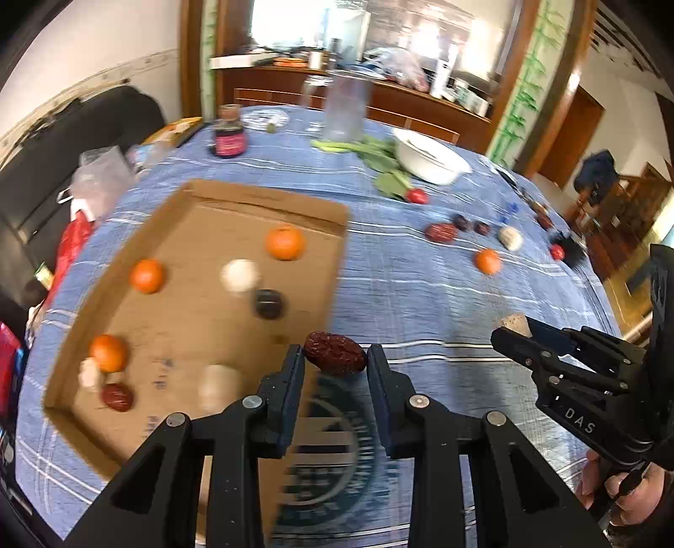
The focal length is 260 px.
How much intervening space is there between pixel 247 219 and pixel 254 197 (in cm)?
2.8

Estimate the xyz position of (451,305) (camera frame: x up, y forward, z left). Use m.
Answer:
(-0.023, 0.251, -0.121)

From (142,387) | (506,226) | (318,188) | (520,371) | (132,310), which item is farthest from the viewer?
(506,226)

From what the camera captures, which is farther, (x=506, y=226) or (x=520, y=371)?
(x=506, y=226)

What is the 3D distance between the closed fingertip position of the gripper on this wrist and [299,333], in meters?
0.08

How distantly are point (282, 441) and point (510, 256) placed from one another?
39.6 centimetres

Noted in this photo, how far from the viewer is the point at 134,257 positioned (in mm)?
204

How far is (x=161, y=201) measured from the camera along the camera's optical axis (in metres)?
0.27

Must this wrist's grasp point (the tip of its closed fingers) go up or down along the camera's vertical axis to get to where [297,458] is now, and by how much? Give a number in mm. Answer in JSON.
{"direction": "down", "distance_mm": 87}

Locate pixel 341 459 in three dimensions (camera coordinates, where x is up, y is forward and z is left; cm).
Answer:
(-12.4, 15.4, -0.4)

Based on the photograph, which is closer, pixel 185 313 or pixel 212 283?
pixel 185 313

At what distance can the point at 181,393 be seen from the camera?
15.7 cm

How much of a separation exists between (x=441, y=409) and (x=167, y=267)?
0.26 meters

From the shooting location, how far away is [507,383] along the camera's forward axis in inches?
8.05

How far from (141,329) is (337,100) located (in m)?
0.43

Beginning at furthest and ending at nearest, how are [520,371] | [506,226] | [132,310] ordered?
[506,226] → [520,371] → [132,310]

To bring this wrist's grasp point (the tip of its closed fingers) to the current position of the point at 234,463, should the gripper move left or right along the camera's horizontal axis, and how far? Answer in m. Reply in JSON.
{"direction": "left", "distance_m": 0.025}

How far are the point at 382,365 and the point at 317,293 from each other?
14.3 centimetres

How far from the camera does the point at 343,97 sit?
1.173 ft

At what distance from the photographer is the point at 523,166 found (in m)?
0.85

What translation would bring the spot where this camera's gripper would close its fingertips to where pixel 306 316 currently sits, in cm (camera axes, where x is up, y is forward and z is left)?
(0.7, 8.8, 2.5)

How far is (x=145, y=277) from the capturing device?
0.19m

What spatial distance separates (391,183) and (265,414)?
1.243 feet

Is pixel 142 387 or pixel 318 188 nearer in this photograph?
pixel 142 387

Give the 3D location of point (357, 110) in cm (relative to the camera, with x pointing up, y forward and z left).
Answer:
(30.4, 37.9, -3.7)

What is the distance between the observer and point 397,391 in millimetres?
82

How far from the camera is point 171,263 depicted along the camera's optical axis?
0.23m
